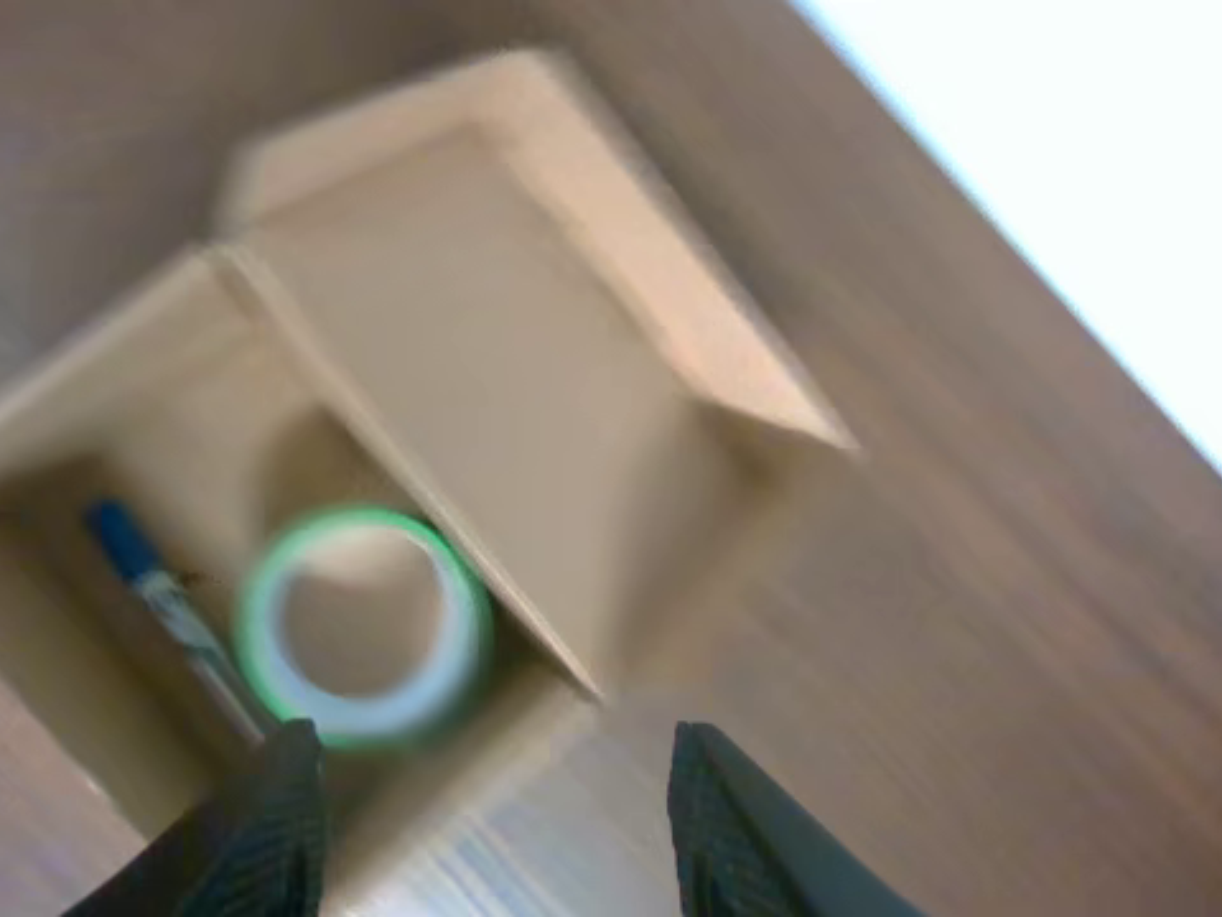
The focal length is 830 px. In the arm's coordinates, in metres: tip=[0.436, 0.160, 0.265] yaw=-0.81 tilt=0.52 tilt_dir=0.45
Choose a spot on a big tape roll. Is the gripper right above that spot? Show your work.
Big tape roll: at (365, 615)
Going straight down, the gripper lands at: (393, 575)
Error right in the picture ≈ -0.012 m
Error up in the picture ≈ -0.018 m
Picture right, in the arm's axes = (cos(yaw), sin(yaw)) = (cos(-0.81), sin(-0.81)) = (0.689, -0.724)
Picture up, in the arm's axes = (-sin(yaw), cos(yaw)) = (0.724, 0.689)
Move = error right × picture right + error up × picture up = -0.012 × (0.689, -0.724) + (-0.018) × (0.724, 0.689) = (-0.021, -0.004) m
New position = tip + move = (0.436, 0.160) + (-0.021, -0.004) = (0.415, 0.156) m
Length of the move = √((-0.021)² + (-0.004)²) = 0.021 m
Lined up (within 0.02 m)? 0.021 ≥ 0.02, so no
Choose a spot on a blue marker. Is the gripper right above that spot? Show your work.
Blue marker: at (110, 523)
Going straight down, the gripper lands at: (393, 575)
Error right in the picture ≈ -0.117 m
Error up in the picture ≈ 0.022 m
Picture right, in the arm's axes = (cos(yaw), sin(yaw)) = (cos(-0.81), sin(-0.81)) = (0.689, -0.724)
Picture up, in the arm's axes = (-sin(yaw), cos(yaw)) = (0.724, 0.689)
Move = error right × picture right + error up × picture up = -0.117 × (0.689, -0.724) + 0.022 × (0.724, 0.689) = (-0.065, 0.100) m
New position = tip + move = (0.436, 0.160) + (-0.065, 0.100) = (0.371, 0.260) m
Length of the move = √((-0.065)² + 0.100²) = 0.119 m
Lined up (within 0.02 m)? 0.119 ≥ 0.02, so no
